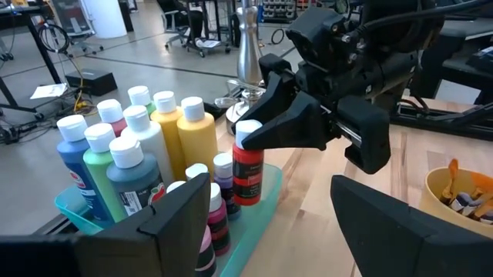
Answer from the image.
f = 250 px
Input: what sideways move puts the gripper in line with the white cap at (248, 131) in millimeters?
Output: For the white cap at (248, 131): 11 millimeters left.
